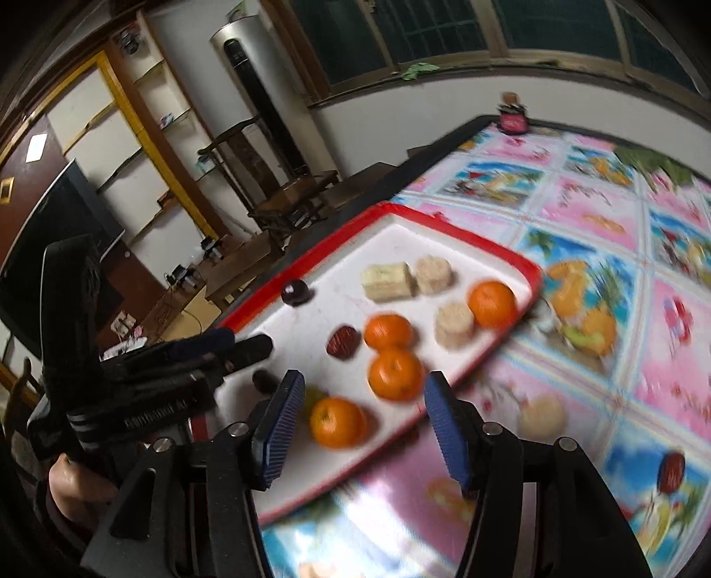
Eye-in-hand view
the dark fruit at (344, 342) width, estimated	0.02 m
measured depth of the tangerine at (396, 374)	0.16 m
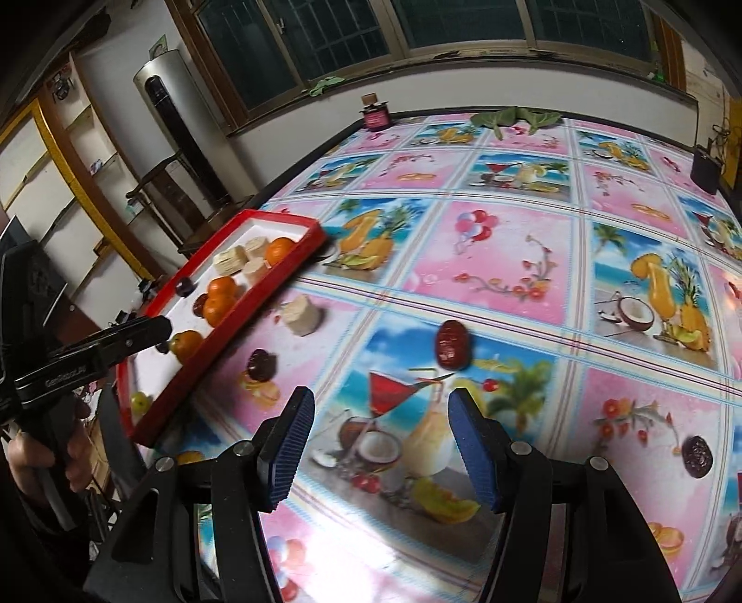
the wrinkled red date at (452, 337) width, estimated	0.02 m
measured depth of the wrinkled red date at (452, 337)	0.16 m
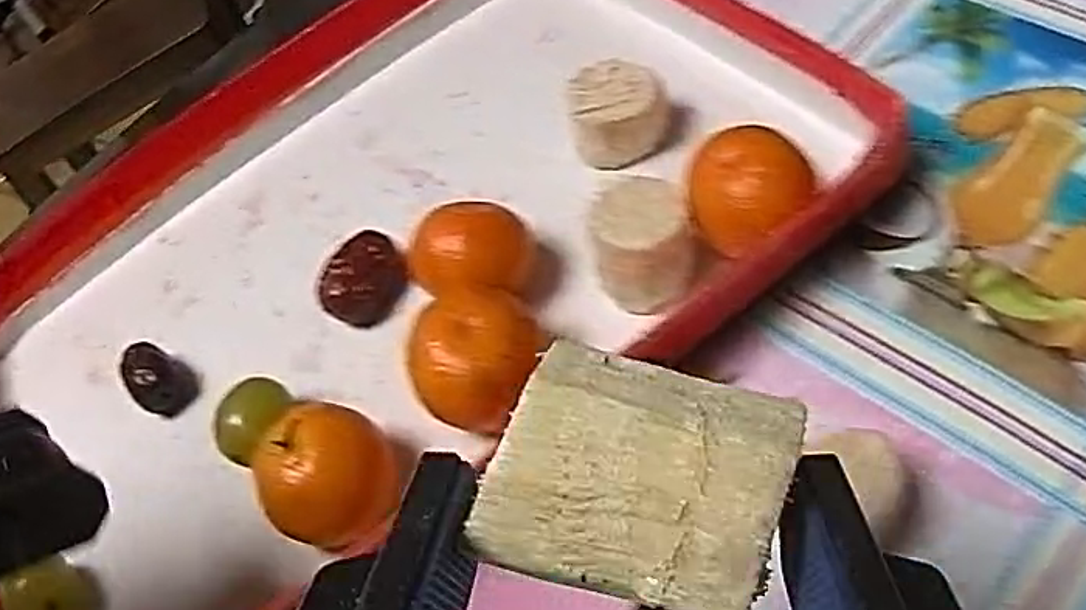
the tangerine at (748, 179) width, estimated	0.03 m
measured depth of the tangerine at (748, 179)	0.24 m
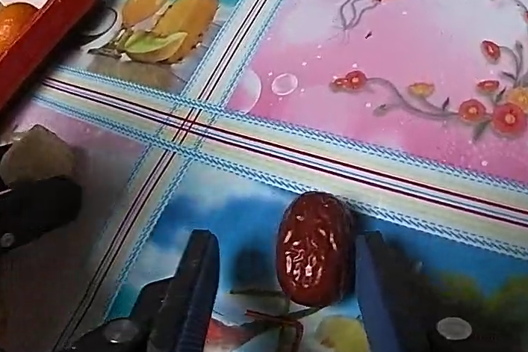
measured depth of the wrinkled red date at (314, 246)	0.12 m
